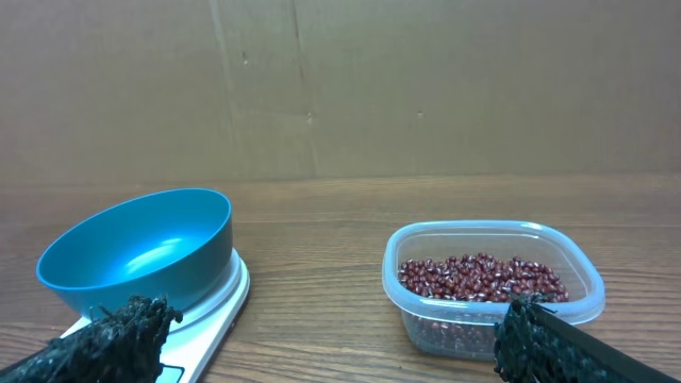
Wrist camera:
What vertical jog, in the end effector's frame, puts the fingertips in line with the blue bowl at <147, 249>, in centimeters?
15.6 centimeters down.
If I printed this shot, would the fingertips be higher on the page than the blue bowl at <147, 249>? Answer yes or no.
No.
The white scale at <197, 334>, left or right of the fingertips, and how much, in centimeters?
12.6 centimeters left.
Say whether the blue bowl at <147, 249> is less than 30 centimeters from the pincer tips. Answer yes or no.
No.
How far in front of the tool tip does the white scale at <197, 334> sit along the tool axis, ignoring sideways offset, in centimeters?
15.3 centimeters.
